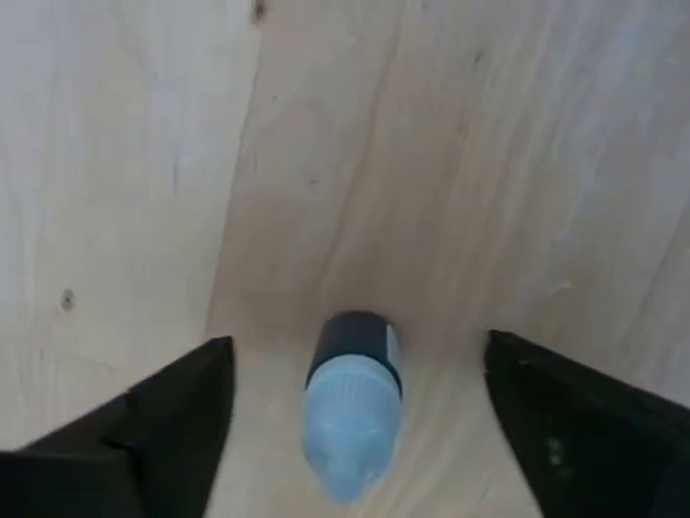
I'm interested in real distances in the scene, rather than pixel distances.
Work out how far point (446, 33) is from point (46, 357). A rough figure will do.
13cm

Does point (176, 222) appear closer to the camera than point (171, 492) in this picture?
no

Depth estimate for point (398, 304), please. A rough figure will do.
11cm

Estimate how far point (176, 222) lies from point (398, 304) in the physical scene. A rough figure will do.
6cm

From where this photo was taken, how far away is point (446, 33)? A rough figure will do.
10cm

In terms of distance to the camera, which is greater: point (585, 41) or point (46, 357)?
point (46, 357)

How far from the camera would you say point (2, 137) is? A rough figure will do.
11cm

